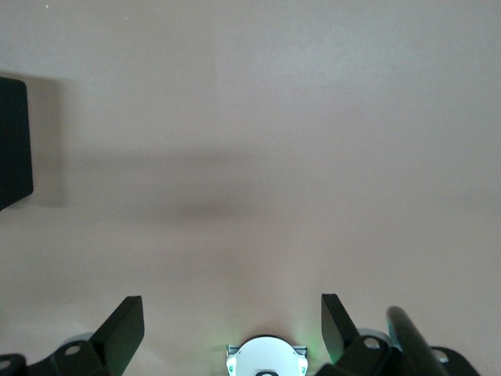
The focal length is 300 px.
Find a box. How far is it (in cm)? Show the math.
Pixel: (14, 141)
Opposite edges: (16, 79), (16, 201)
Size in the image = 201 - 79 = 122 px
Real size ≈ 22.5 cm
Depth = focal length · real size / size in the image = 300 · 22.5 / 122 = 55.3 cm
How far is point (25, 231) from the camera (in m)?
0.652
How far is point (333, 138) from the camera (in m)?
0.571
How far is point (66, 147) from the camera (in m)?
0.596
